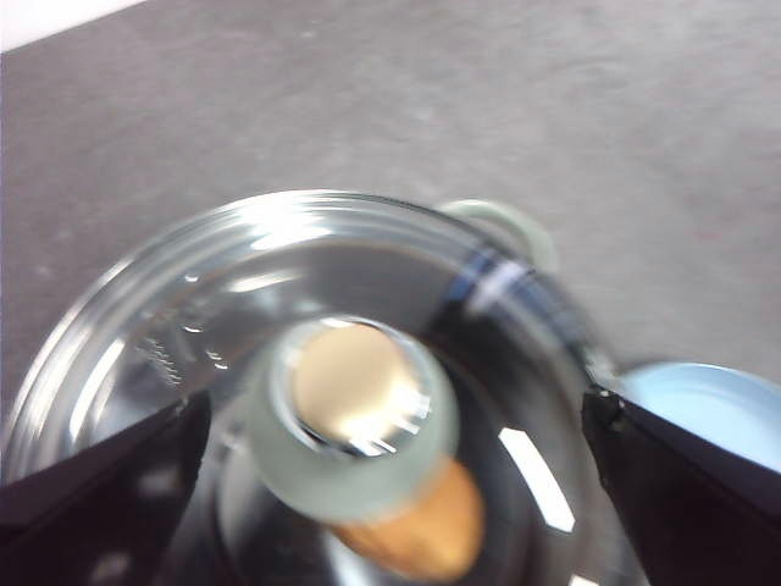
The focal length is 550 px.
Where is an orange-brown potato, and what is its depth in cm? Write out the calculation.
Pixel: (420, 536)
Edge pixels: (375, 563), (482, 503)
Apparent span = sqrt((482 - 375)**2 + (563 - 503)**2) = 123 px
Physical span ~ 5.5 cm
Distance from the camera = focal length * physical span / apparent span = 550 * 5.5 / 123 = 24.6 cm
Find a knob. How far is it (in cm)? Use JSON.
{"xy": [355, 410], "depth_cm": 17.2}
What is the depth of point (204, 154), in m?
0.461
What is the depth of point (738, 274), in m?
0.464
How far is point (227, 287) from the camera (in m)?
0.268
